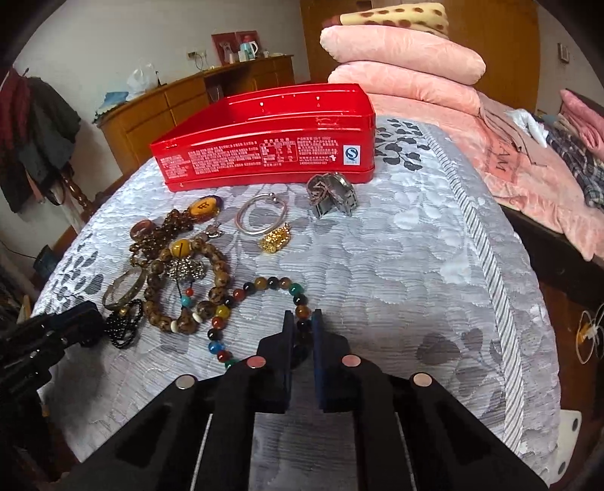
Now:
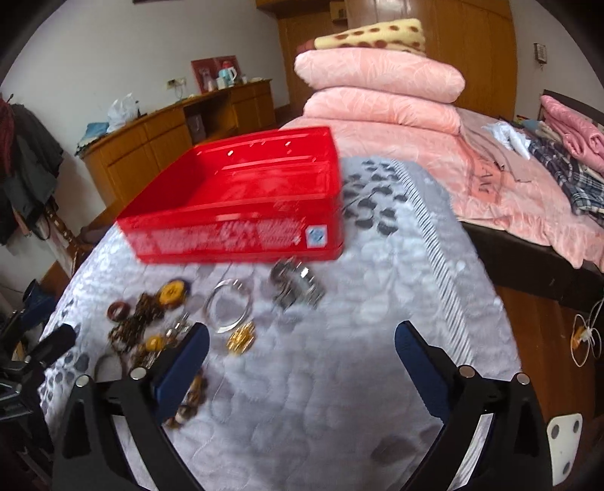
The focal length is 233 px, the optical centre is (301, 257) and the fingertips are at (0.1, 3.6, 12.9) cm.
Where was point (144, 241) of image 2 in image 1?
[177, 164]
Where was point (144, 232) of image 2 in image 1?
[179, 154]
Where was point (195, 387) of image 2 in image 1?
[220, 284]
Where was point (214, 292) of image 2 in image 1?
[248, 204]
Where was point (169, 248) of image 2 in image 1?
[204, 168]
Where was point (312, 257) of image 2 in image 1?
[346, 175]
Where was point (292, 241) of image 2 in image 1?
[328, 158]
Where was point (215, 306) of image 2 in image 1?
[248, 216]
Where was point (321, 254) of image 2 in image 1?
[354, 173]
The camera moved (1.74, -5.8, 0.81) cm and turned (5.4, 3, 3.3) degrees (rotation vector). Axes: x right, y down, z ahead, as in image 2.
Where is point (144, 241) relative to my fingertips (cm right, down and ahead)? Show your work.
Same point in image 1: (177, 164)
Lens distortion: too large to triangulate
Depth by eye ≈ 21.1 cm
Right of the camera ≈ -17.2 cm
Down from the camera ≈ -1.7 cm
From the fingertips = (right, down, depth) − fingertips = (-17.2, -1.7, 21.1) − (0.1, 3.6, 12.9) = (-17.3, -5.3, 8.2) cm
Would the fingertips close on that exact spot? no
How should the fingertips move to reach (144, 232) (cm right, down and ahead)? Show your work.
Same point in image 1: (179, 154)
Lens distortion: too large to triangulate
Depth by eye ≈ 20.1 cm
Right of the camera ≈ -16.5 cm
Down from the camera ≈ -2.6 cm
From the fingertips = (right, down, depth) − fingertips = (-16.5, -2.6, 20.1) − (0.1, 3.6, 12.9) = (-16.6, -6.2, 7.2) cm
Would the fingertips close on that exact spot? no
